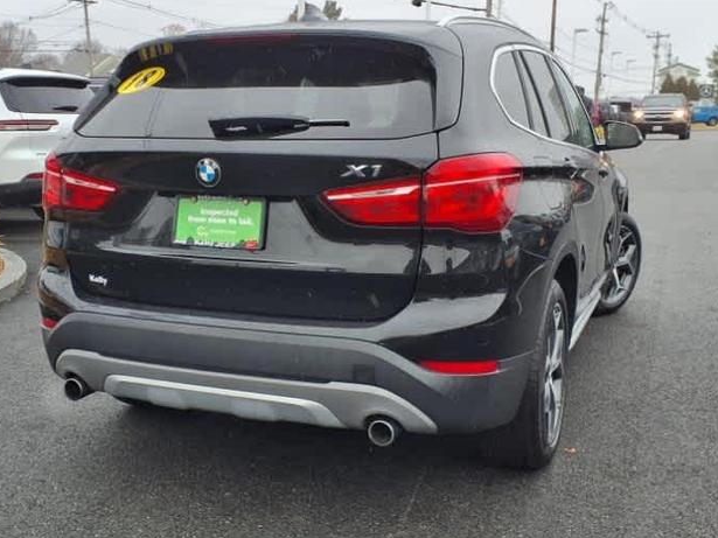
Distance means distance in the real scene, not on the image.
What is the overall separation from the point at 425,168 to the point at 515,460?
1324 mm

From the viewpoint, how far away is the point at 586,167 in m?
4.09

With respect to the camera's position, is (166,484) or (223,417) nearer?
(166,484)

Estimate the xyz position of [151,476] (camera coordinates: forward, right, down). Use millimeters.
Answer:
(3306, -832, 832)

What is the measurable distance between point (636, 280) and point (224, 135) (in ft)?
14.3

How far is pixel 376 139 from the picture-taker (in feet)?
8.85

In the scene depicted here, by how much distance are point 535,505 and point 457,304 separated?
938 millimetres

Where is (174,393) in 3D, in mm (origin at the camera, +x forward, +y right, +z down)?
(2890, -646, 437)

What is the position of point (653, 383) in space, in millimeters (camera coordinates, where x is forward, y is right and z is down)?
(4522, 1551, 604)

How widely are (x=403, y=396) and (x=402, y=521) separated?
0.59 m

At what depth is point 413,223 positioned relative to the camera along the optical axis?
2.66 metres

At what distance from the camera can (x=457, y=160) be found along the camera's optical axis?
267 centimetres

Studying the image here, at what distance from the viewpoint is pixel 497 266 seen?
9.00ft

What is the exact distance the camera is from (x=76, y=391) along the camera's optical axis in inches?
122

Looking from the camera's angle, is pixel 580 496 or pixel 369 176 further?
pixel 580 496

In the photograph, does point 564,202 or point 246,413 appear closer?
point 246,413

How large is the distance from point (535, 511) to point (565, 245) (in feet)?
3.38

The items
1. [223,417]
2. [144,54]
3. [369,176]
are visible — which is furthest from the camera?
[223,417]

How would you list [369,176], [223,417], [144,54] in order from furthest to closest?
[223,417], [144,54], [369,176]

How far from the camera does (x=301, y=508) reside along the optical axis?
309 cm

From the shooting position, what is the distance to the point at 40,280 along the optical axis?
3.26m

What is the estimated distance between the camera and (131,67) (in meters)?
3.17

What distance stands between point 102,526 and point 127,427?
0.89m
